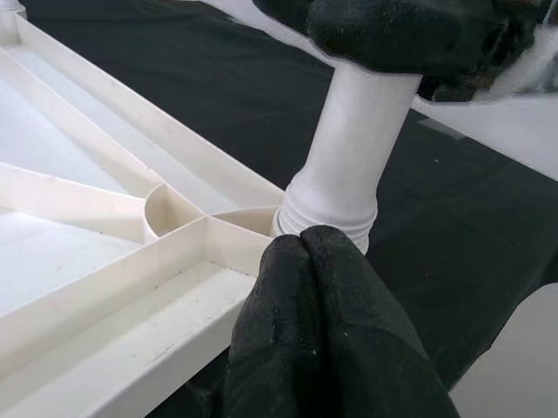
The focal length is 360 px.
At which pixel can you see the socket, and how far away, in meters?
[327,209], 0.193 meters

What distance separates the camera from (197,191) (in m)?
0.28

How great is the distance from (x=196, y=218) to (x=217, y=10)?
0.83m

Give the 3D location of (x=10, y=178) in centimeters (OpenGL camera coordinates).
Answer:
(-17.7, 2.0, -23.6)

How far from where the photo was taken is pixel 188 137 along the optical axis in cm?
28.4

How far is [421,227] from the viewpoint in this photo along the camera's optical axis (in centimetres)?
32.0

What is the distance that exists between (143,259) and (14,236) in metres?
0.10

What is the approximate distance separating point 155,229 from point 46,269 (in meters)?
0.07

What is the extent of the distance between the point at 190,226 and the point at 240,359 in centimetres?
15.1

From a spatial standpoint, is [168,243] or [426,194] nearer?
[168,243]

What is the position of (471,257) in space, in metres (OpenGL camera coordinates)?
(0.163, -0.041, -0.302)

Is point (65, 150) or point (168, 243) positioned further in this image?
point (65, 150)

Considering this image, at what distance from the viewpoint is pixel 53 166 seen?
276 millimetres

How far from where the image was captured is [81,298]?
0.17m

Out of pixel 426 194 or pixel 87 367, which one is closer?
pixel 87 367

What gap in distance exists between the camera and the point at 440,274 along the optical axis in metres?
0.28

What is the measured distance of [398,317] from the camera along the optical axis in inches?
2.52

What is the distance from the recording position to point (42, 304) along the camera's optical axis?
166 millimetres
